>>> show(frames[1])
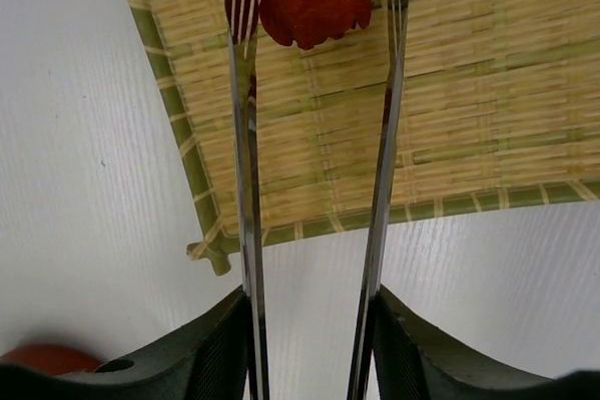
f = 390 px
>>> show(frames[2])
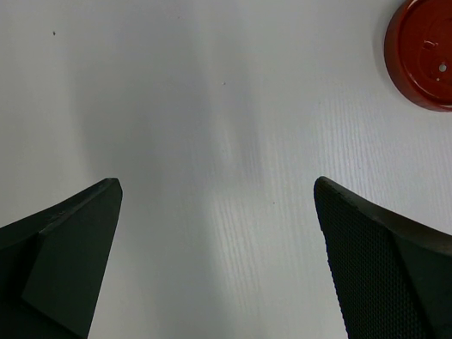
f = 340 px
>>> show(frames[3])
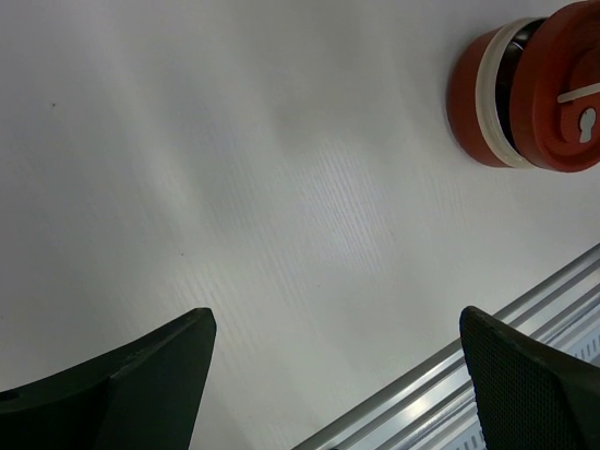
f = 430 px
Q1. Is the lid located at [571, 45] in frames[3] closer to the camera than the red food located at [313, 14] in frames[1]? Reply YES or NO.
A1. NO

